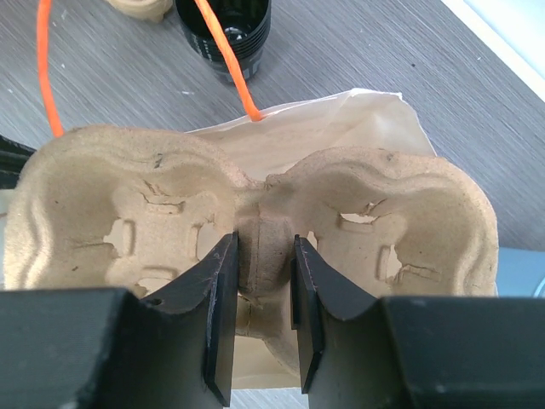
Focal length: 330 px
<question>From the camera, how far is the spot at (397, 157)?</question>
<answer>approximately 14.2 centimeters</answer>
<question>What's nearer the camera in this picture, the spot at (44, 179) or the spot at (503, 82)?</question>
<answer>the spot at (44, 179)</answer>
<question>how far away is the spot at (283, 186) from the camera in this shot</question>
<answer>approximately 13.8 centimeters</answer>
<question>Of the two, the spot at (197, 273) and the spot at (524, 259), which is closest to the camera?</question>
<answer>the spot at (197, 273)</answer>
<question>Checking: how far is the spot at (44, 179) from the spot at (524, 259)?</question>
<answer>approximately 40.9 centimeters</answer>
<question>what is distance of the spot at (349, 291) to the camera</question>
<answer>approximately 8.3 centimeters</answer>
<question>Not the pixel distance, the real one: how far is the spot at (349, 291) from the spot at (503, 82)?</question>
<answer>approximately 48.8 centimeters</answer>
